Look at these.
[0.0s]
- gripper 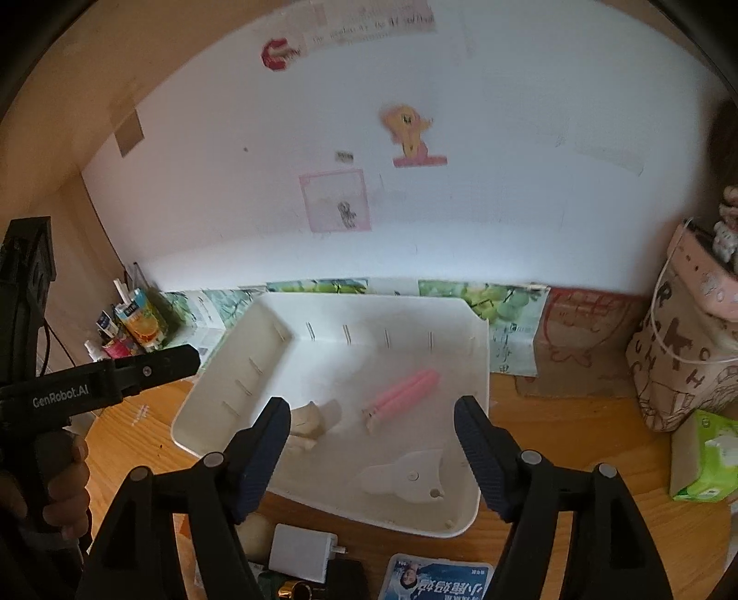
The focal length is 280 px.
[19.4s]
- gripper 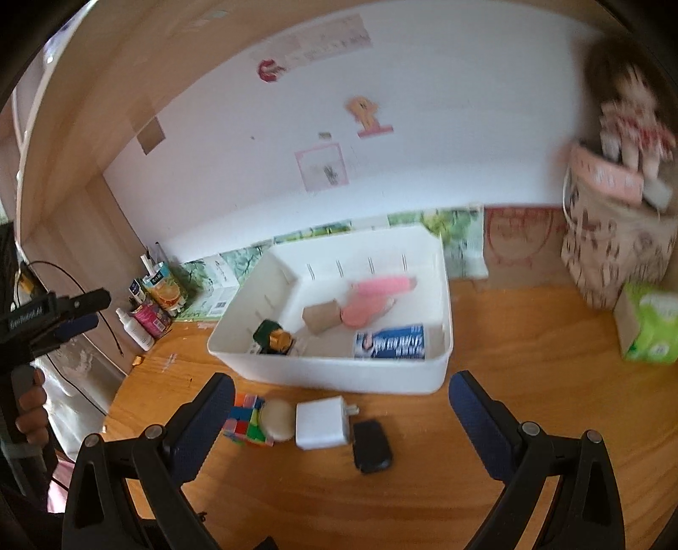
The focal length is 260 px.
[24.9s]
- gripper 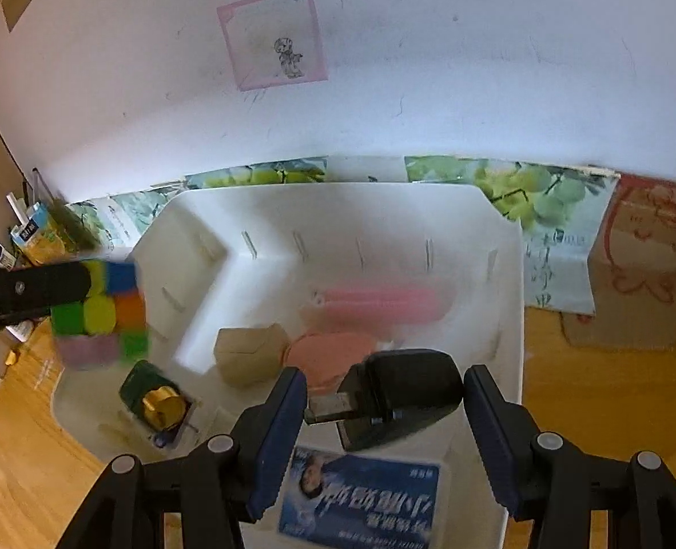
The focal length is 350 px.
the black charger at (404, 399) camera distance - 4 in
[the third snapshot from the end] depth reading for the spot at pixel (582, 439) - 9 in
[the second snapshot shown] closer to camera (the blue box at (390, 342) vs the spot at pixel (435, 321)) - the blue box at (390, 342)
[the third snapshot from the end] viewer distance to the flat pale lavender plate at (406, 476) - 10 in
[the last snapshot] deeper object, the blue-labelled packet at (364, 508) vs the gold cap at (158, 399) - the gold cap
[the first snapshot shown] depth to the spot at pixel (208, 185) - 11 in
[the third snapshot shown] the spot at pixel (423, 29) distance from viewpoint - 7 in
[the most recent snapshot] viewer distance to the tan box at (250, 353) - 10 in
